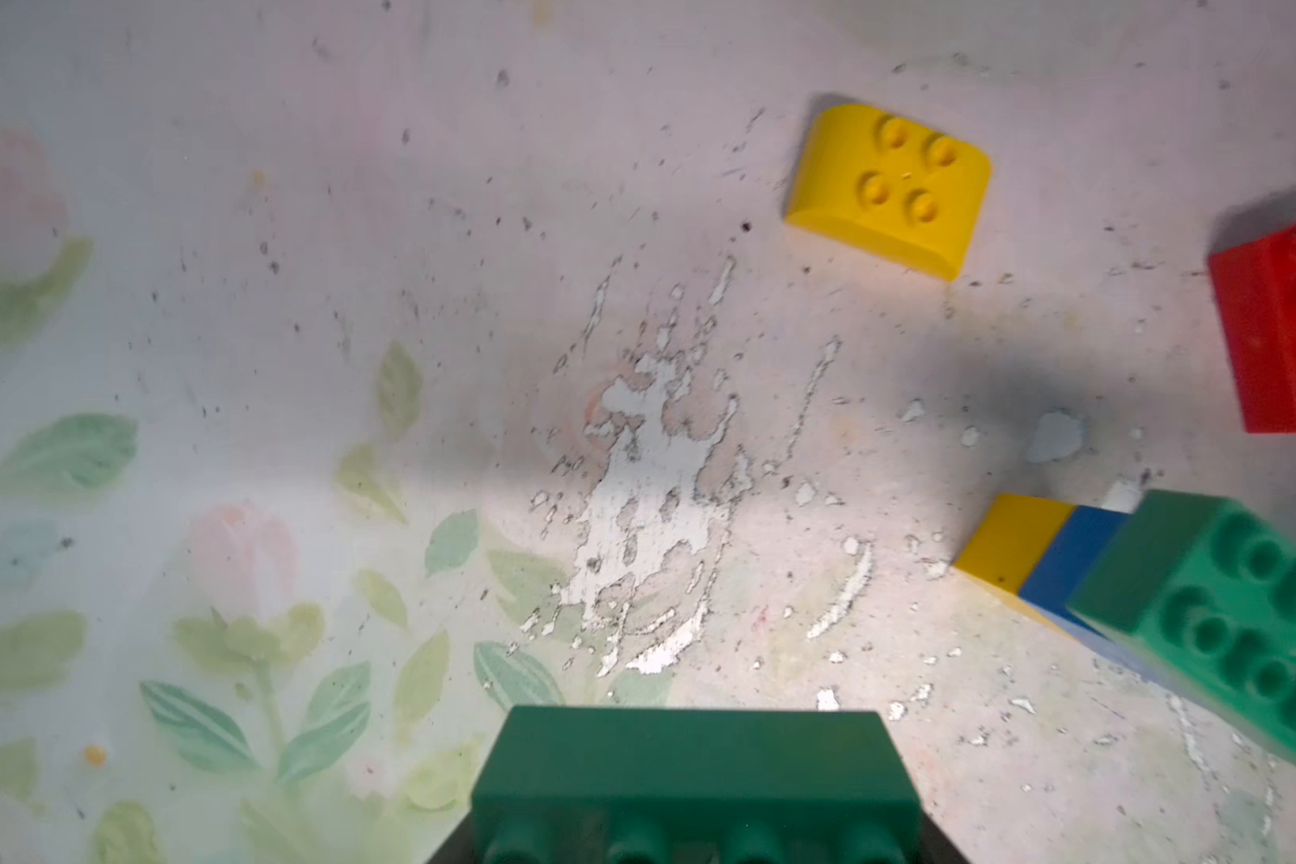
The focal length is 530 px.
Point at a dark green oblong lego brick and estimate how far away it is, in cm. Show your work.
Position in the image: (695, 797)
Endpoints: (472, 822), (922, 822)
Apparent span = 922 - 472 = 450 px
True span ~ 5.7 cm
Depth = focal length * true span / apparent span = 530 * 5.7 / 450 = 6.7 cm
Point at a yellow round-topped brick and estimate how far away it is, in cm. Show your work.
Position in the image: (889, 186)
Endpoints: (801, 154), (978, 219)
Apparent span = sqrt((978 - 801)**2 + (219 - 154)**2) = 189 px
True span ~ 6.1 cm
Depth = focal length * true span / apparent span = 530 * 6.1 / 189 = 17.1 cm
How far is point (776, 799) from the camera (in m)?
0.07
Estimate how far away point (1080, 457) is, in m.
0.20
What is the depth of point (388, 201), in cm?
17.9
